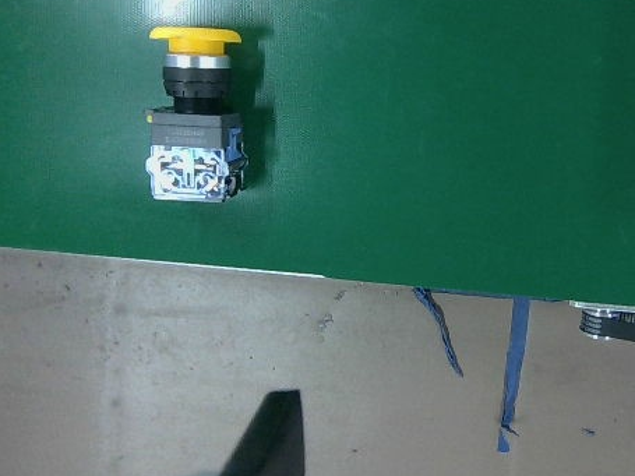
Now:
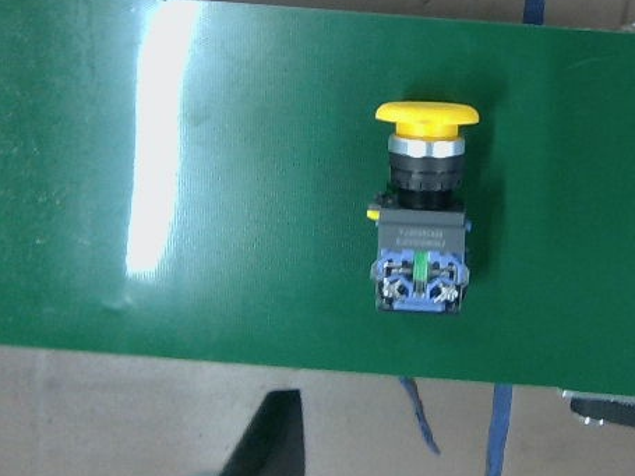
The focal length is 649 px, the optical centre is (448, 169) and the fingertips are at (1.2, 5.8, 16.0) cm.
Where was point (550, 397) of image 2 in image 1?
[561, 325]
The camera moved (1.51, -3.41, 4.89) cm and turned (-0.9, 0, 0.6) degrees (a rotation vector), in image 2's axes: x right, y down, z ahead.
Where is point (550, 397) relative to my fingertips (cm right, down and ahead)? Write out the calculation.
In image 1: (561, 325)
Lens distortion: small
Without the rotation = (561, 325) rotated by (0.9, 0, -0.6) degrees = (562, 313)
Shift in y = 313 - 397 = -84 px
Pixels from centre = 313 - 169 = 144 px
Depth = (focal length * move down - pixels from centre * move ahead) / shift = (649 * (-3.41) - 144 * 4.89) / (-84) = (-2213.09 - 704.16) / (-84) = -2917.25 / (-84) = 34.7 cm
Right of the camera = (x - centre x) * depth / focal length = (550 - 448) * 34.7 / 649 = 5.5 cm
Down from the camera = (y - centre y) * depth / focal length = (397 - 169) * 34.7 / 649 = 12.2 cm
From the fingertips = (right, down, depth) - fingertips = (5.5, 12.2, 34.7) - (1.2, 5.8, 16.0) = (4.3, 6.4, 18.7) cm
Between the fingers? no
